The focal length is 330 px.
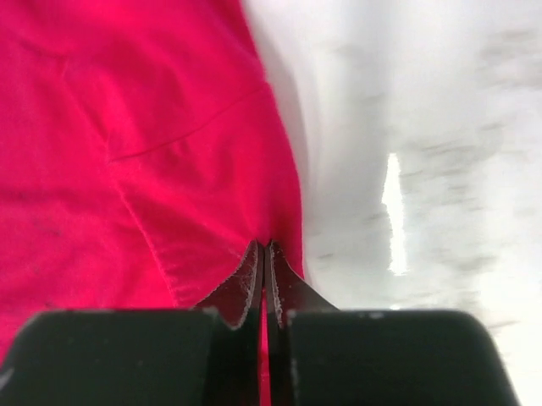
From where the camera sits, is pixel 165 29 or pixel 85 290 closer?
pixel 165 29

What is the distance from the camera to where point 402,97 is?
12.2cm

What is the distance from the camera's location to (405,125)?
0.408ft

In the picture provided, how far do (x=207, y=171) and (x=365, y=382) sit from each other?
0.124 meters

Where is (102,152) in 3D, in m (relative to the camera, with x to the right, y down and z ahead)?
(-0.079, -0.024, 0.156)

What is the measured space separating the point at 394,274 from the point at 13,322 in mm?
218

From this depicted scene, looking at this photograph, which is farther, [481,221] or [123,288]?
[123,288]

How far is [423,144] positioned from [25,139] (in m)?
0.183

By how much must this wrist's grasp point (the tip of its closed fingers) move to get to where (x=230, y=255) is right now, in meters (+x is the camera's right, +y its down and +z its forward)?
(-0.016, 0.004, 0.008)

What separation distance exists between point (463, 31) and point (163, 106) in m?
0.117

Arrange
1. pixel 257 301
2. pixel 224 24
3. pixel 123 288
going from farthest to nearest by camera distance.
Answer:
pixel 123 288 > pixel 224 24 > pixel 257 301

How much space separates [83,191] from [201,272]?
72 mm

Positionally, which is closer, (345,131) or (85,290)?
(345,131)

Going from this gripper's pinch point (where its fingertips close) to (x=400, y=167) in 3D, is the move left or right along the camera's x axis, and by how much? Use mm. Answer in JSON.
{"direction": "right", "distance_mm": 53}

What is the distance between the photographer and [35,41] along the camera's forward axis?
0.145 meters

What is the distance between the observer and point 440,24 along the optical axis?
11.2 centimetres

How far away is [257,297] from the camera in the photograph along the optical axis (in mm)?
87

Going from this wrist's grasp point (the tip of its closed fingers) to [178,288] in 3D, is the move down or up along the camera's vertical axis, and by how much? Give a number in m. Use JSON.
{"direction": "down", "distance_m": 0.022}

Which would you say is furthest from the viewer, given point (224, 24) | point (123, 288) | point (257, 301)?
point (123, 288)

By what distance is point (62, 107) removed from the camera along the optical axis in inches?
6.05

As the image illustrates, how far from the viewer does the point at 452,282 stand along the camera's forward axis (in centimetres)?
13.9

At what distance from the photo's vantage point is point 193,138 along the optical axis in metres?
0.143

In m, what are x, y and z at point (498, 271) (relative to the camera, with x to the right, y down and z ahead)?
(0.094, 0.028, 0.134)

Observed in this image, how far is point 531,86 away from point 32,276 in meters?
0.248

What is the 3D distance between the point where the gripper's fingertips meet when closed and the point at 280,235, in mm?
10

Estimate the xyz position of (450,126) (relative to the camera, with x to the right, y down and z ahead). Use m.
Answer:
(0.067, -0.029, 0.121)

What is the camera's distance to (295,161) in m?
0.138
